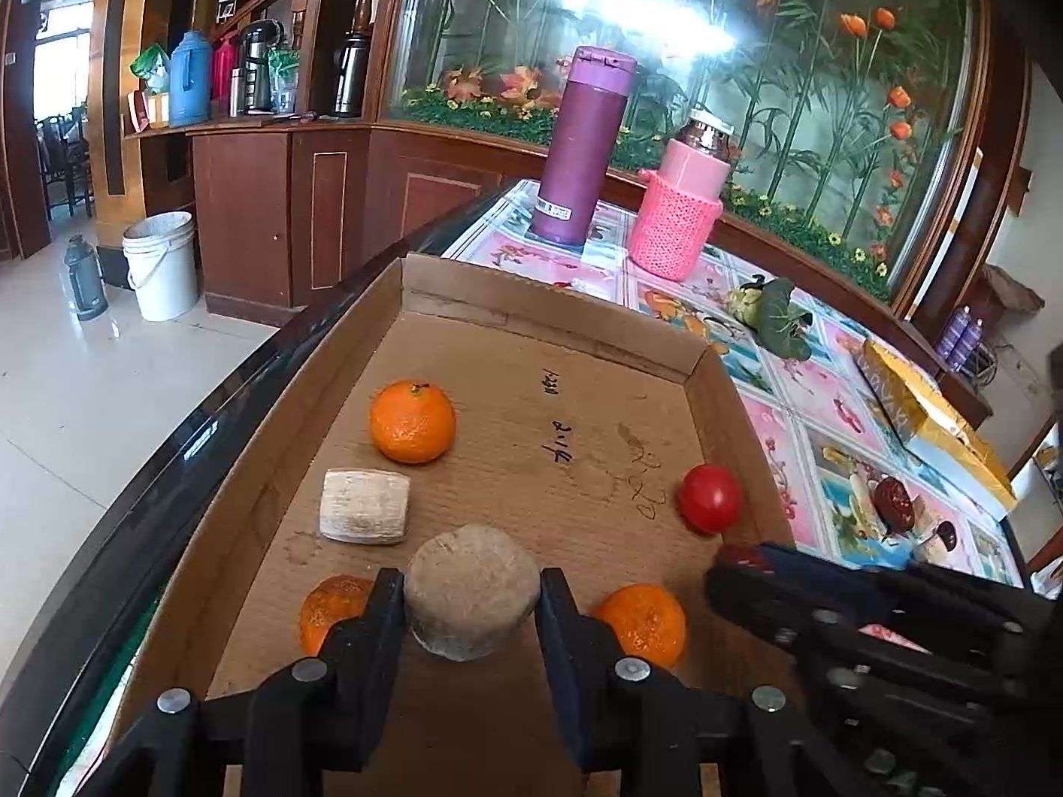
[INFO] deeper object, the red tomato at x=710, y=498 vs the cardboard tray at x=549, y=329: cardboard tray
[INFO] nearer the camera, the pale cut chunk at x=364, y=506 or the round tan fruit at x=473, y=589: round tan fruit
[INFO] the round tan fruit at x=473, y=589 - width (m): 0.04
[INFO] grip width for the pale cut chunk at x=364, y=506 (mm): 30
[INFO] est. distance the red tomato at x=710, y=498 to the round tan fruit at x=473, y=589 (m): 0.13
